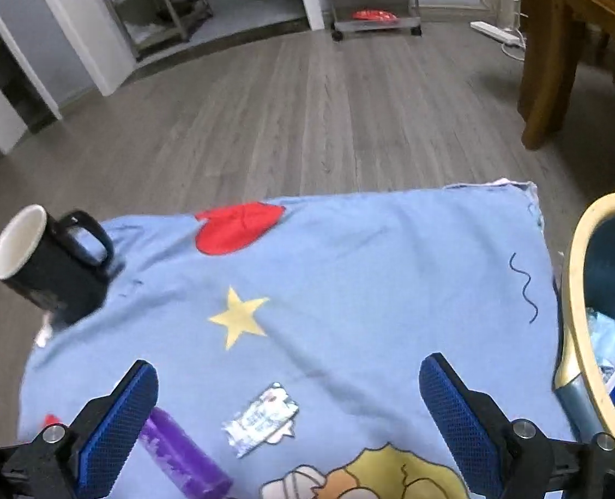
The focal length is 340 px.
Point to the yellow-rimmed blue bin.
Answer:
[584,291]

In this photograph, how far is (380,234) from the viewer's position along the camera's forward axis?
0.909 ft

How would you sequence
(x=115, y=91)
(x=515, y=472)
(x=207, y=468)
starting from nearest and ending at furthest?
(x=515, y=472), (x=207, y=468), (x=115, y=91)

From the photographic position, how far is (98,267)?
0.296 meters

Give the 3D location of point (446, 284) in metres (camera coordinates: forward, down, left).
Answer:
(0.239, 0.025, -0.106)

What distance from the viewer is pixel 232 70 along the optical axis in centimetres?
112.6

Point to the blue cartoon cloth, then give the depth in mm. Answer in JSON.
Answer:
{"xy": [372, 291], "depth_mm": 251}

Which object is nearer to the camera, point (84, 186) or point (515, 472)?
point (515, 472)

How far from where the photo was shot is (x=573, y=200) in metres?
0.523

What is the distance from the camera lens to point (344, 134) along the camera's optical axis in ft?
2.444

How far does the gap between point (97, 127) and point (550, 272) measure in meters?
1.575

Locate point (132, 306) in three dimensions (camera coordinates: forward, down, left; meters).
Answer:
(0.284, 0.053, 0.165)

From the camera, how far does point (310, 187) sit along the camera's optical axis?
0.668 meters

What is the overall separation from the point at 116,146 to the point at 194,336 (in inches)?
41.10

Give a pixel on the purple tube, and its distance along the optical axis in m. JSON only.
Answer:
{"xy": [185, 460], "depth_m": 0.181}

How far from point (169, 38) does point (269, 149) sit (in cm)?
151.5

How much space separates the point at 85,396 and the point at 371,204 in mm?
321

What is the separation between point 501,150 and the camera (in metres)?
0.630

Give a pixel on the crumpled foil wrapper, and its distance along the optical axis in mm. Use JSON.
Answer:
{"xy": [261, 419], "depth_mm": 214}

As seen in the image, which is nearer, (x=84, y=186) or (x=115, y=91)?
(x=84, y=186)

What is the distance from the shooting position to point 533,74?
562 millimetres
